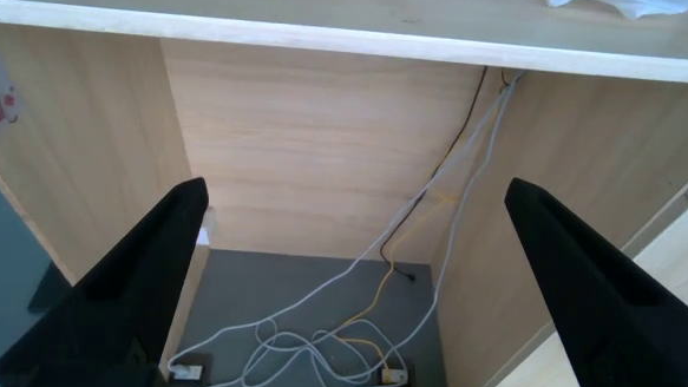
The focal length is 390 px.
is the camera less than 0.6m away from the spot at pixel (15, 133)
yes
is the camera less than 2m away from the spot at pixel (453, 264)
yes
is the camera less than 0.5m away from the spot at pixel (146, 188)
no
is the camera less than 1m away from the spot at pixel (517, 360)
yes
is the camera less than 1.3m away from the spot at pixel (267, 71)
yes
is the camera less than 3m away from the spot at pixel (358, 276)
yes
